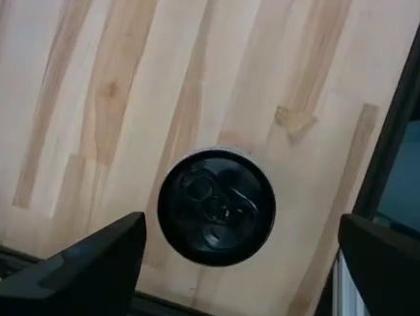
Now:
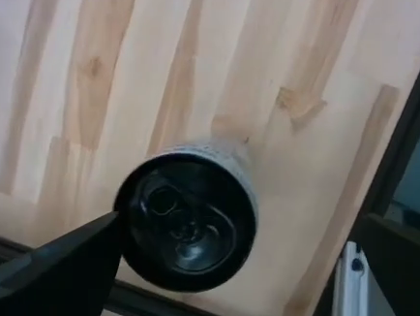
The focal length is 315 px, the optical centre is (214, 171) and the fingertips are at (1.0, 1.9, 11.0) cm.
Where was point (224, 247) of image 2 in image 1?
[248, 228]
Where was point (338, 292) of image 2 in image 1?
[336, 292]
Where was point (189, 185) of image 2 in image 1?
[221, 176]
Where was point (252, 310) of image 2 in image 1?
[257, 314]
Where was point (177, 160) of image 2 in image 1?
[211, 156]
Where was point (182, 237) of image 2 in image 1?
[215, 218]
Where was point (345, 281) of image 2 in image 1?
[343, 279]
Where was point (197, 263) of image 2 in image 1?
[225, 242]
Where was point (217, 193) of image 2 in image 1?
[244, 184]
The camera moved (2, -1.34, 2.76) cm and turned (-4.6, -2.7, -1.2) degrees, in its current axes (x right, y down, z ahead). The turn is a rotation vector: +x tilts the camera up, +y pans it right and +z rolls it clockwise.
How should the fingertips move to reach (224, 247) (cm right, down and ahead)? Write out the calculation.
Same point in image 1: (248, 228)
Lens distortion: small
Without the rotation = (248, 228) rotated by (4.6, 2.7, 1.2) degrees = (262, 203)
Parallax in y = 203 − 247 = -44 px
Pixels from centre = 203 − 171 = 32 px
Depth = (focal length × move down − pixels from centre × move ahead) ÷ parallax = (315 × (-1.34) − 32 × 2.76) ÷ (-44) = (-422.1 − 88.32) ÷ (-44) = -510.42 ÷ (-44) = 11.6 cm
Right of the camera = (x − centre x) × depth ÷ focal length = (224 − 214) × 11.6 ÷ 315 = 0.4 cm
Down from the camera = (y − centre y) × depth ÷ focal length = (247 − 171) × 11.6 ÷ 315 = 2.8 cm
Offset = (right, down, depth) − fingertips = (0.4, 2.8, 11.6) − (1.0, 1.9, 11.0) = (-0.6, 0.9, 0.6) cm
Between the fingers? maybe
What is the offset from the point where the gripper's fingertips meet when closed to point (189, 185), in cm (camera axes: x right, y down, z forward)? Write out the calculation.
Same point in image 1: (221, 176)
Lens distortion: small
Without the rotation = (221, 176) rotated by (4.6, 2.7, 1.2) degrees = (236, 151)
Parallax in x = 236 − 189 = 47 px
Pixels from centre = 236 − 214 = 22 px
Depth = (focal length × move right − pixels from centre × move ahead) ÷ parallax = (315 × 2 − 22 × 2.76) ÷ 47 = (630 − 60.72) ÷ 47 = 569.28 ÷ 47 = 12.1 cm
Right of the camera = (x − centre x) × depth ÷ focal length = (189 − 214) × 12.1 ÷ 315 = -1.0 cm
Down from the camera = (y − centre y) × depth ÷ focal length = (185 − 171) × 12.1 ÷ 315 = 0.5 cm
Offset = (right, down, depth) − fingertips = (-1.0, 0.5, 12.1) − (1.0, 1.9, 11.0) = (-2.0, -1.4, 1.1) cm
Between the fingers? no
